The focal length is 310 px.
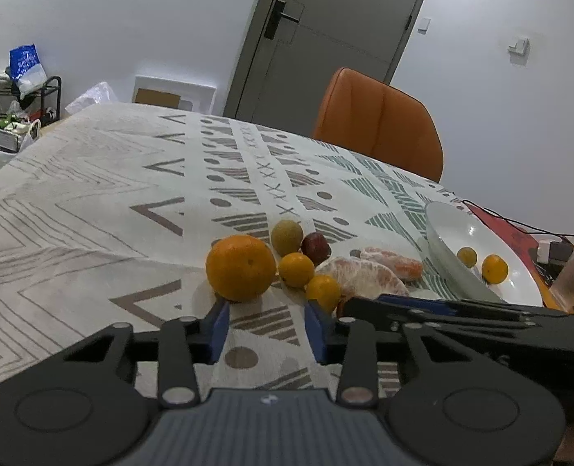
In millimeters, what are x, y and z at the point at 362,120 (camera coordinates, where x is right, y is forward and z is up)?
(206, 770, 303)

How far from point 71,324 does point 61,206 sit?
0.108 meters

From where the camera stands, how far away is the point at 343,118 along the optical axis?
2.324 ft

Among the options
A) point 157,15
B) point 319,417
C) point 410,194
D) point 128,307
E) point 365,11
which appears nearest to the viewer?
point 319,417

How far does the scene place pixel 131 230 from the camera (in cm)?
19.5

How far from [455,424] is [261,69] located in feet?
5.588

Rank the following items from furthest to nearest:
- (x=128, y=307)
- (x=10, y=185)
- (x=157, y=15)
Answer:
(x=157, y=15), (x=10, y=185), (x=128, y=307)

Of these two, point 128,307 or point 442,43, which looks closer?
point 128,307

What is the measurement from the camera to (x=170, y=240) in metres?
0.203

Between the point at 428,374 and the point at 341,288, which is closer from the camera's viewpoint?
the point at 428,374

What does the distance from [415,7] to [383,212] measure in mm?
1760

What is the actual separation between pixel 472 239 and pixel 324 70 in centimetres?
147.0

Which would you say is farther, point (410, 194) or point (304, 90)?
point (304, 90)

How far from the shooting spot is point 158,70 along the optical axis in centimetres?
134.9

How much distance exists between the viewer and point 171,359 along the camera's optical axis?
0.236ft

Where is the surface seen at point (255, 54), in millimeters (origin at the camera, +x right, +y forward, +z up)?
(-154, 1412, 946)

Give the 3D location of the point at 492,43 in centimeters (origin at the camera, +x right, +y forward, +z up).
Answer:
(90.0, 89.0, 80.7)

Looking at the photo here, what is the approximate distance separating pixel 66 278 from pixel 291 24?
1.652 metres

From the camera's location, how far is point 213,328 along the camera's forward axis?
0.347ft

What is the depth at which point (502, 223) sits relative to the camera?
660 millimetres

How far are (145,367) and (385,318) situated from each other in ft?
0.408

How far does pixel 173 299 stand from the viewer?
0.554ft

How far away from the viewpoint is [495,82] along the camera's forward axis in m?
0.914
